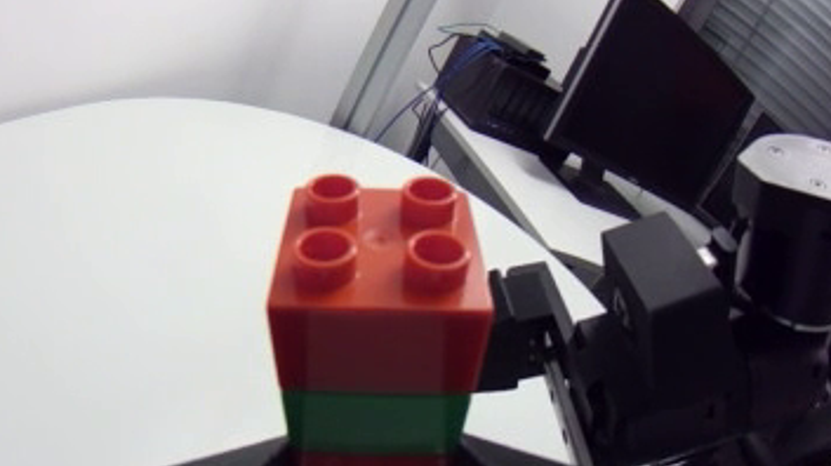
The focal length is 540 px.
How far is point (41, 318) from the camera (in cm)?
36.7
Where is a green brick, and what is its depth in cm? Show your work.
Position in the image: (396, 424)
Endpoints: (287, 420), (461, 426)
Span in pixels = sqrt((461 - 287)**2 + (426 - 420)**2) = 174 px
True span ~ 3.1 cm
Depth = focal length * true span / span in pixels = 540 * 3.1 / 174 = 9.6 cm
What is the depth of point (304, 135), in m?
0.823
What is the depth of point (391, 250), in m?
0.084
